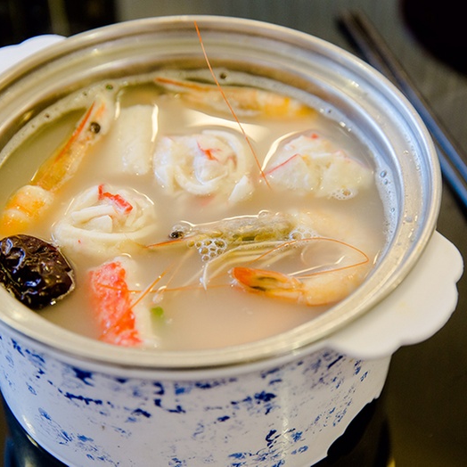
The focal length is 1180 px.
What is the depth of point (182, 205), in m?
0.45
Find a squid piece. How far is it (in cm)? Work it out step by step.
Pixel: (316, 168)
Opposite edges: (269, 159), (371, 179)
Size in pixels = √((371 − 269)² + (179 − 159)²) = 104 px
Physical size ≈ 4.0 cm
Depth = focal length × physical size ÷ size in pixels = 1180 × 4.0 ÷ 104 = 45.4 cm
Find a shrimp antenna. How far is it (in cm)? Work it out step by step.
Pixel: (230, 105)
Opposite edges: (192, 21), (269, 187)
Size in pixels = √((269 − 192)² + (187 − 21)²) = 183 px
Physical size ≈ 7.3 cm
Depth = focal length × physical size ÷ size in pixels = 1180 × 7.3 ÷ 183 = 47.1 cm
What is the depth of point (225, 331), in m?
0.40
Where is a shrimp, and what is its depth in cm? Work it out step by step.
Pixel: (279, 252)
Opposite edges: (151, 245), (366, 270)
Size in pixels = √((366 − 151)² + (270 − 245)²) = 216 px
Physical size ≈ 7.9 cm
Depth = focal length × physical size ÷ size in pixels = 1180 × 7.9 ÷ 216 = 43.2 cm
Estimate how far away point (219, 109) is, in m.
0.48
